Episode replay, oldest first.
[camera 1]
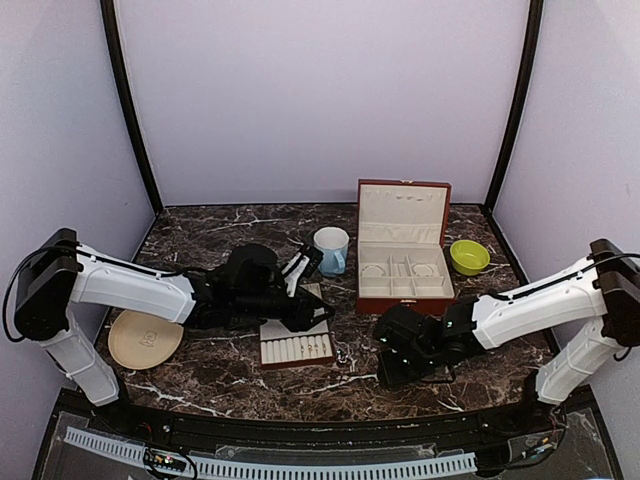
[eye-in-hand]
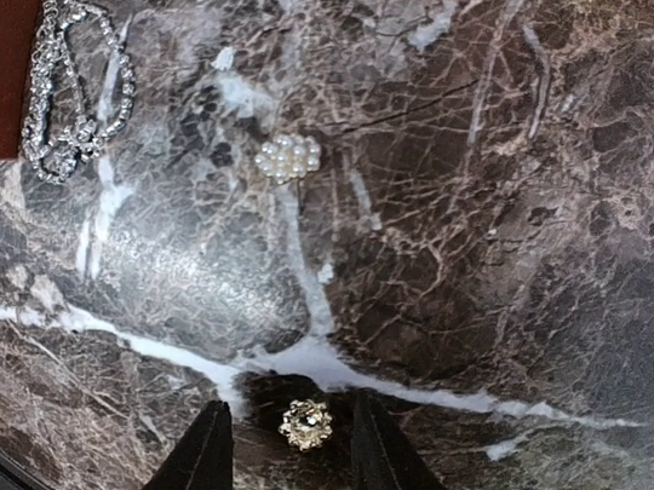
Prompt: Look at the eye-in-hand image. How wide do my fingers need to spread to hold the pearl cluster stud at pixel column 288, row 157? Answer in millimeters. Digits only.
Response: 13

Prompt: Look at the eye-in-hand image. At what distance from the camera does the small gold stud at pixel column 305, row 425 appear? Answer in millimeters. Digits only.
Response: 93

